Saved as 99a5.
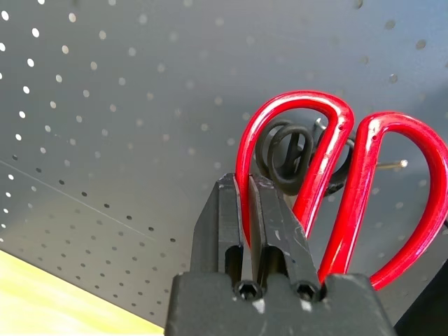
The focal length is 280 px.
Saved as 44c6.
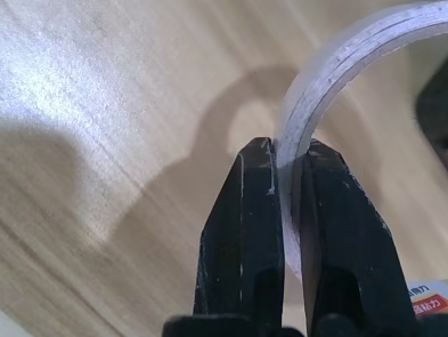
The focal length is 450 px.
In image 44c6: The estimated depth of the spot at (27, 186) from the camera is 129 mm.
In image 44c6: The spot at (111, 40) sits 138 mm from the camera.
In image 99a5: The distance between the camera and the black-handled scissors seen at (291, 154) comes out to 186 mm.
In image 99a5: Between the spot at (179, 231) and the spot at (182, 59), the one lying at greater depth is the spot at (179, 231).
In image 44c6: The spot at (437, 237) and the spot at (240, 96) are 118 mm apart.
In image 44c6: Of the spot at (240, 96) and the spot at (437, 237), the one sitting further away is the spot at (437, 237).
